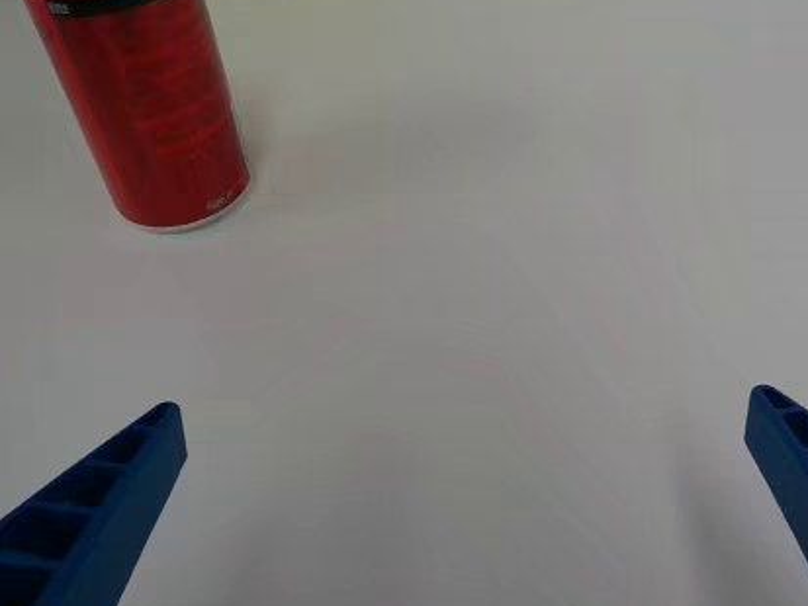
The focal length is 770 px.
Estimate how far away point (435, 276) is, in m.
0.26
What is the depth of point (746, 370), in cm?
22.8
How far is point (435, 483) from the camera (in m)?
0.20
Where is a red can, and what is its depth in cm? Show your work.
Position in the image: (126, 18)
Edges: (66, 95), (213, 36)
Span in pixels = sqrt((213 - 66)**2 + (95 - 36)**2) = 158 px
Physical span ~ 5.0 cm
Depth = focal length * physical span / span in pixels = 770 * 5.0 / 158 = 24.4 cm
